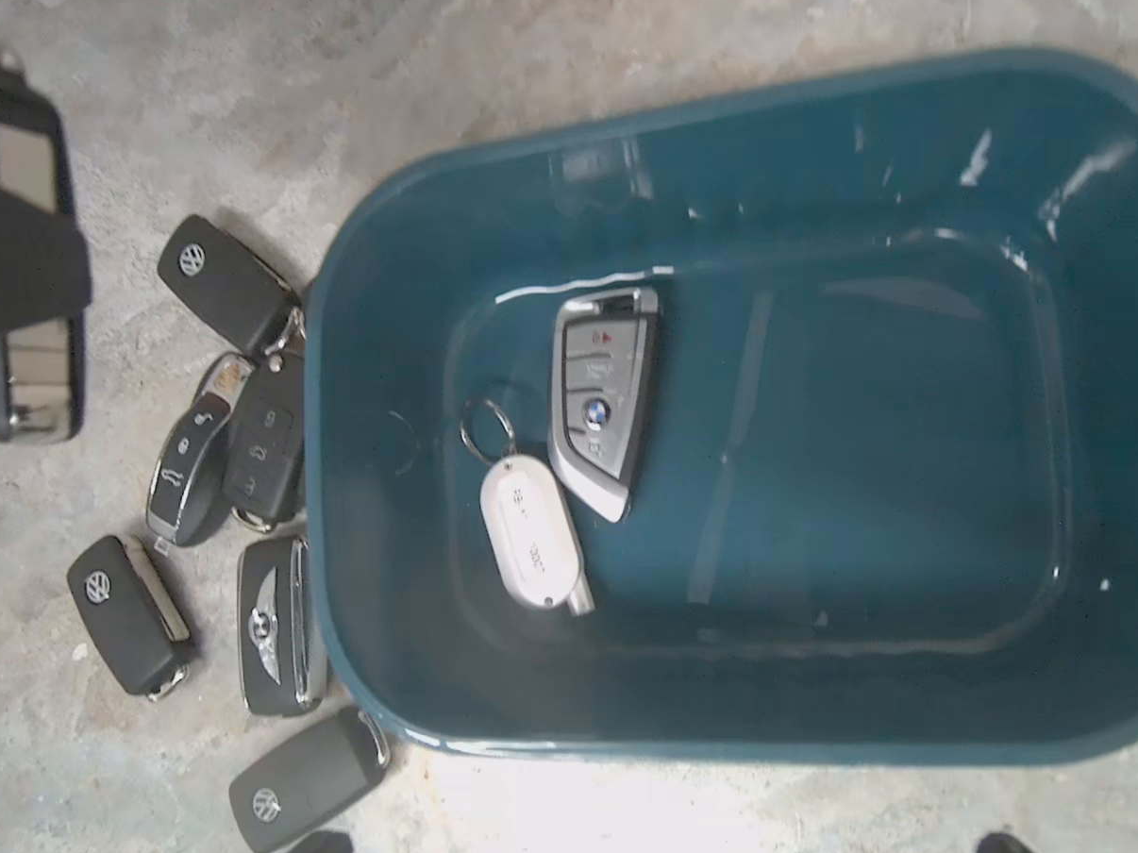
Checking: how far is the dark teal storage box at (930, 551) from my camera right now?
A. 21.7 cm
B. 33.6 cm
A

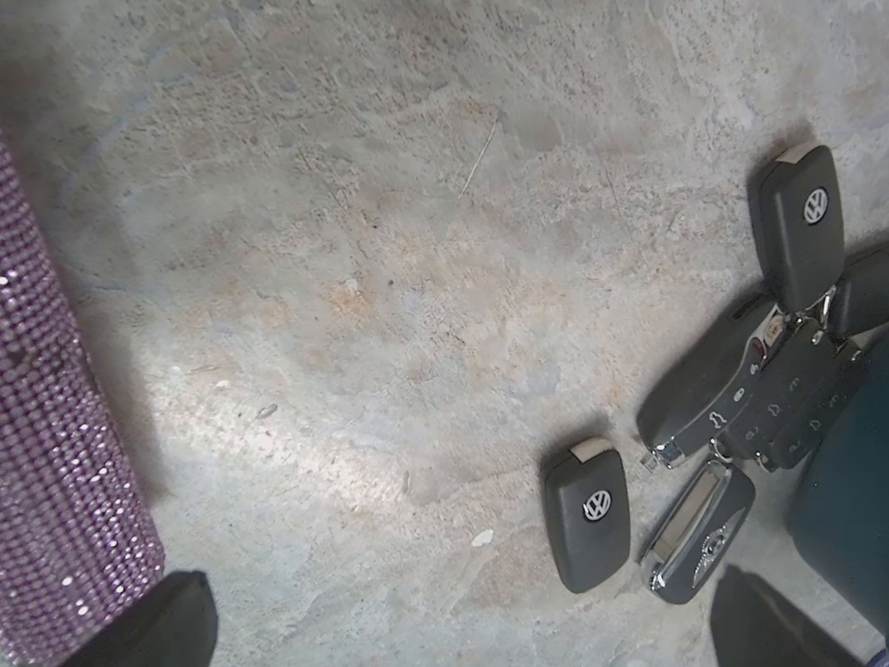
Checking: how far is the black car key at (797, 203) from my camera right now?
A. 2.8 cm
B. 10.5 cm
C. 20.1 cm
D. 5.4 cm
C

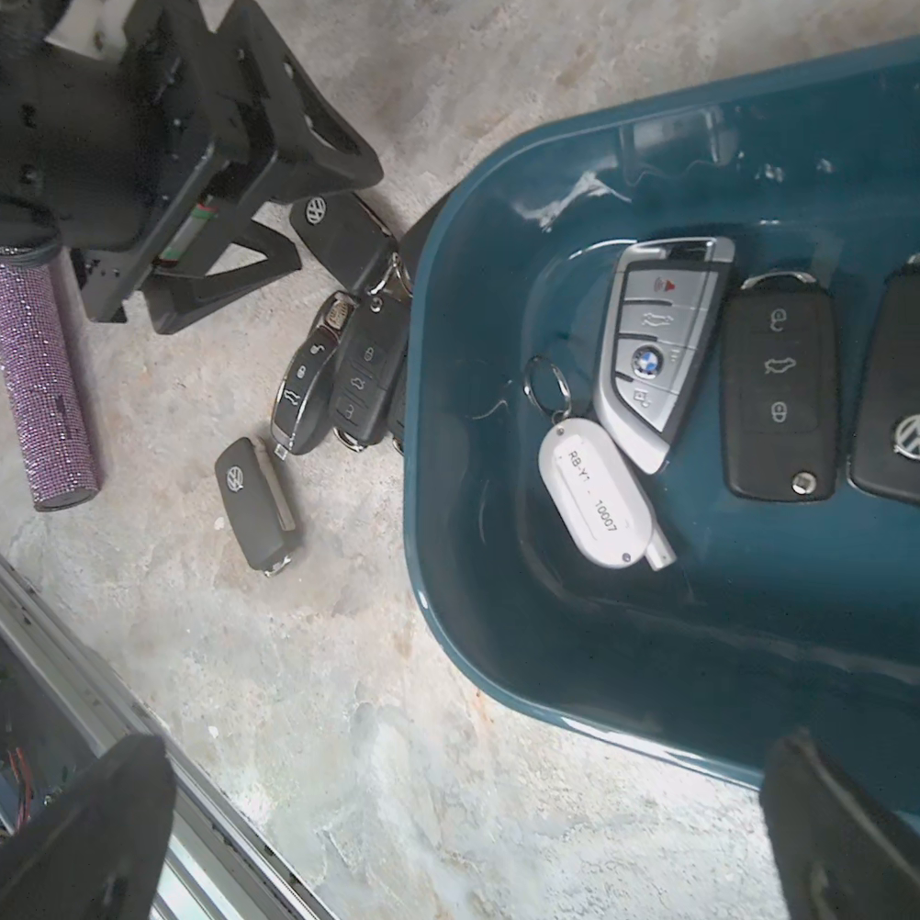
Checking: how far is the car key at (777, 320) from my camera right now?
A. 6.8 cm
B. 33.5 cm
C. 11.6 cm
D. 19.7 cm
D

